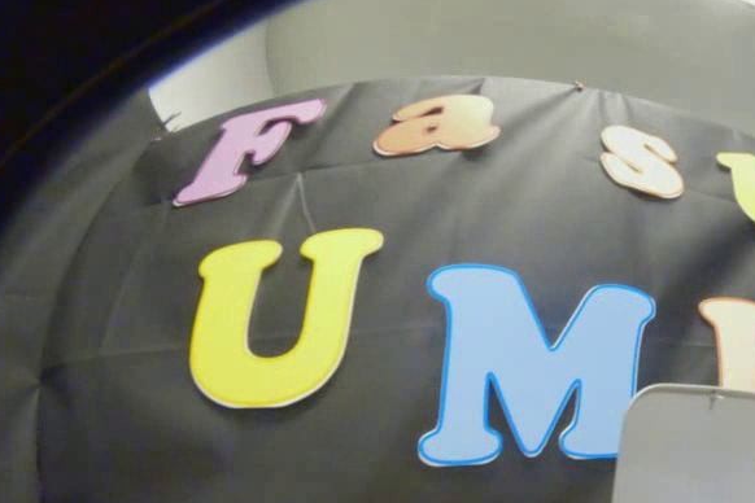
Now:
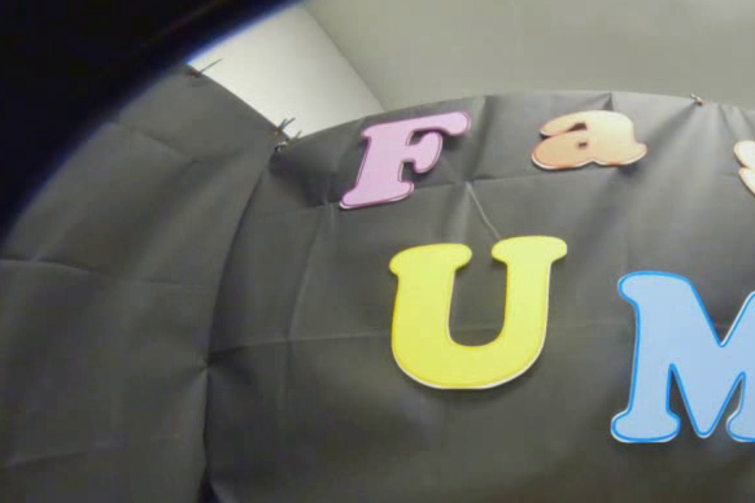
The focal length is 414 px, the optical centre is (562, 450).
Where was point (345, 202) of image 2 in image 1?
[178, 199]
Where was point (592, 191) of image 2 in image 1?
[428, 178]
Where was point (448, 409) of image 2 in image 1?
[245, 430]
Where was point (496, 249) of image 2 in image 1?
[306, 245]
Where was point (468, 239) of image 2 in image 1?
[283, 234]
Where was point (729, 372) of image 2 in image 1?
[561, 380]
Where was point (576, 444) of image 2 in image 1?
[379, 468]
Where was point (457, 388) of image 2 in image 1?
[252, 406]
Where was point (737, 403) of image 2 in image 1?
[571, 416]
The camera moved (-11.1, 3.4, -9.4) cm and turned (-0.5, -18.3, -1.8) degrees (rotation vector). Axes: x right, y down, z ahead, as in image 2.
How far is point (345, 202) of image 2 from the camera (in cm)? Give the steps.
Match in image 1: (178, 199)
Lens distortion: too large to triangulate
Depth by eye ≈ 74.0 cm
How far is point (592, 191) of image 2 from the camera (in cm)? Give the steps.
Match in image 1: (428, 178)
Lens distortion: too large to triangulate
Depth by eye ≈ 75.7 cm
